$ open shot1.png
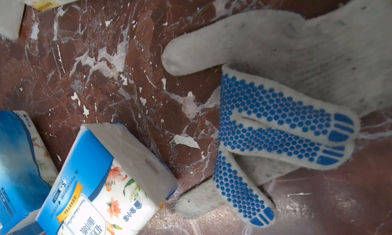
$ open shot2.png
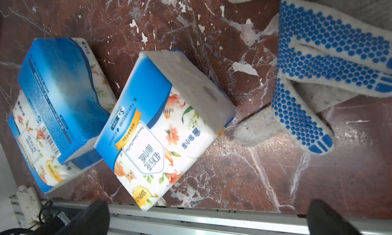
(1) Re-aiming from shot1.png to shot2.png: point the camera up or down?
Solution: down
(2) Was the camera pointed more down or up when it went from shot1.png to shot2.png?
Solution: down
